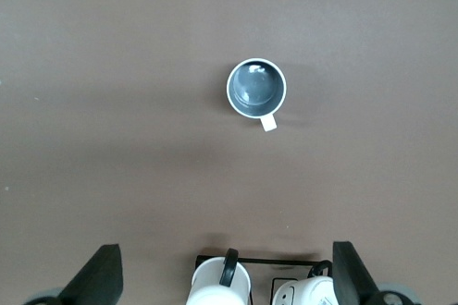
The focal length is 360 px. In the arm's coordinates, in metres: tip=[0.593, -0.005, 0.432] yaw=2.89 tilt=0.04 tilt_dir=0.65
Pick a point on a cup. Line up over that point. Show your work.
Cup: at (255, 85)
Spot straight below the gripper: (248, 116)
Gap right in the image ~ 0.013 m
Gap up in the image ~ 0.051 m
Image right, in the arm's axes = (cos(yaw), sin(yaw)) = (cos(2.89), sin(2.89)) = (-0.969, 0.249)
Image up, in the arm's axes = (-sin(yaw), cos(yaw)) = (-0.249, -0.969)
Move = gap right * image right + gap up * image up = 0.013 * (-0.969, 0.249) + 0.051 * (-0.249, -0.969) = (-0.025, -0.046) m
Goal = tip + move = (0.593, -0.005) + (-0.025, -0.046) = (0.568, -0.051) m
Distance to move = sqrt((-0.025)**2 + (-0.046)**2) = 0.052 m
Lined up already (within 0.02 m)? 0.052 >= 0.02, so no
